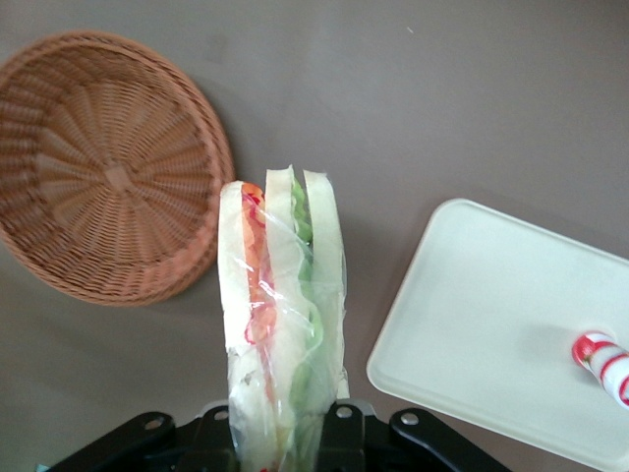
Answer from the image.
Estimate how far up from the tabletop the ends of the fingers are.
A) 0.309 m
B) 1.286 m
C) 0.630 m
A

